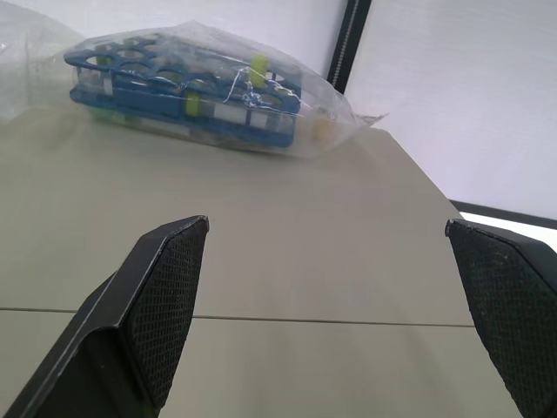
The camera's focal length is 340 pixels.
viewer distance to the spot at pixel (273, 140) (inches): 16.6
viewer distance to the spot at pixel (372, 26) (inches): 31.1
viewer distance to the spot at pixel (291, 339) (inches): 8.2
